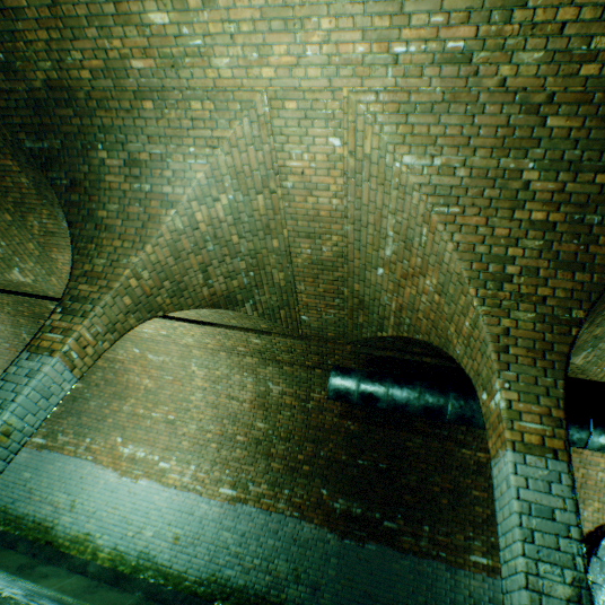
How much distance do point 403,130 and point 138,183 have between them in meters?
3.29

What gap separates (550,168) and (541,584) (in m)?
3.46

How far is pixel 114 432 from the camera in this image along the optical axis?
342 inches

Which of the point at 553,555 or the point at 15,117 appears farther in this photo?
the point at 15,117

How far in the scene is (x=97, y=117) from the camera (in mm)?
4643

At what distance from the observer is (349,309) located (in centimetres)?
594

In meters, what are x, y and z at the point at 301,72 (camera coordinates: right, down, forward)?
(0.00, -2.21, 3.61)

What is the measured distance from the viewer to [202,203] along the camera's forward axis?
4720mm

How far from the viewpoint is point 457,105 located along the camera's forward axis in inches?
137

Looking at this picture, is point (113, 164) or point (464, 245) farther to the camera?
point (113, 164)

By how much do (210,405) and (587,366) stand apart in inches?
287

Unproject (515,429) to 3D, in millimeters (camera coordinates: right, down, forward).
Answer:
(1789, 1071, 2933)

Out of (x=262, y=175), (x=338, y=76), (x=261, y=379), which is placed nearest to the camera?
(x=338, y=76)

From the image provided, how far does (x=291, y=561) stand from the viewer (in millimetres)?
6556

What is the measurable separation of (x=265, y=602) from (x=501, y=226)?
23.3ft

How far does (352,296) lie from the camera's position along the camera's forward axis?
5.68 m

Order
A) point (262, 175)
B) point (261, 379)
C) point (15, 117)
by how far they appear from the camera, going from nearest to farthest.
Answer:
1. point (262, 175)
2. point (15, 117)
3. point (261, 379)

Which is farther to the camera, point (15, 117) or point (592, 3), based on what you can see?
point (15, 117)

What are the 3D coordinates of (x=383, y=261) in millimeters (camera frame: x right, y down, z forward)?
(1090, -540, 4844)

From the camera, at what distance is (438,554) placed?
6.37 metres

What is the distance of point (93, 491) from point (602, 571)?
984 centimetres

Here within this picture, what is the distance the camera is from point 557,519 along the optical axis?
2475 mm

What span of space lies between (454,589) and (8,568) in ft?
26.0
